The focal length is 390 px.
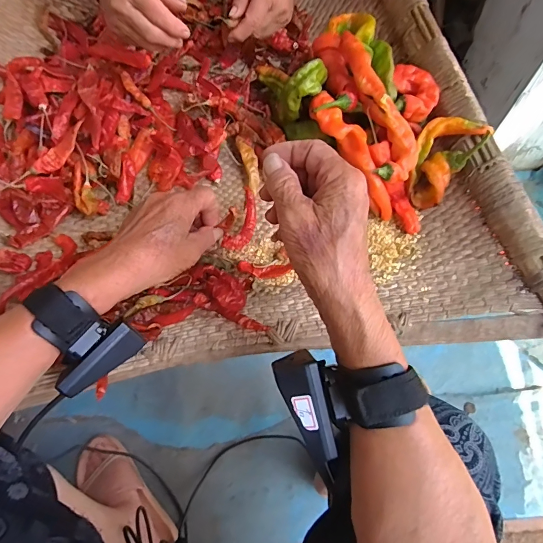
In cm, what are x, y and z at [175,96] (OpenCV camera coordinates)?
(-13.1, -24.0, 52.8)

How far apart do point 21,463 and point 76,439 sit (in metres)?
0.315

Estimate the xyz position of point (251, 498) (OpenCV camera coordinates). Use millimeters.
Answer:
(-35, 394, 669)

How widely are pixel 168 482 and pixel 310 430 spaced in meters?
0.537

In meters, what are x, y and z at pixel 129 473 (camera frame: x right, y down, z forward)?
(-0.241, 0.342, 0.653)

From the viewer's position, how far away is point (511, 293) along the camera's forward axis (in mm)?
375

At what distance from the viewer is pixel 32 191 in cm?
40.9

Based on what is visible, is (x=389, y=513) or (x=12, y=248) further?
(x=12, y=248)

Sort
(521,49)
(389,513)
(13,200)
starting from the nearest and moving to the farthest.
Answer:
(389,513) → (13,200) → (521,49)

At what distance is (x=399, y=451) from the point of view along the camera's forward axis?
0.227 meters

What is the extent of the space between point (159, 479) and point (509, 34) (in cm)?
104.2

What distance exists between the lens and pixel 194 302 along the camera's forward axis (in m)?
0.374

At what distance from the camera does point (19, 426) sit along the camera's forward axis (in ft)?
2.392

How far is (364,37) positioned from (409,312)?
30.7 centimetres

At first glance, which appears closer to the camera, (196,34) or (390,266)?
(390,266)

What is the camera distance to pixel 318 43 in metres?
0.445

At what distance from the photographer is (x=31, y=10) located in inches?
21.60

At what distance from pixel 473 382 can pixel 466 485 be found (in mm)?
590

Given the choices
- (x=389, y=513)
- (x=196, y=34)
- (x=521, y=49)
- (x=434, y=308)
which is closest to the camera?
(x=389, y=513)

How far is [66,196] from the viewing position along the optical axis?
1.440 ft

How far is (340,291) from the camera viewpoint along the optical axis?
0.233 meters

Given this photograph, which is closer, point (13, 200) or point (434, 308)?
point (434, 308)

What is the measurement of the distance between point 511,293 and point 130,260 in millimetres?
351
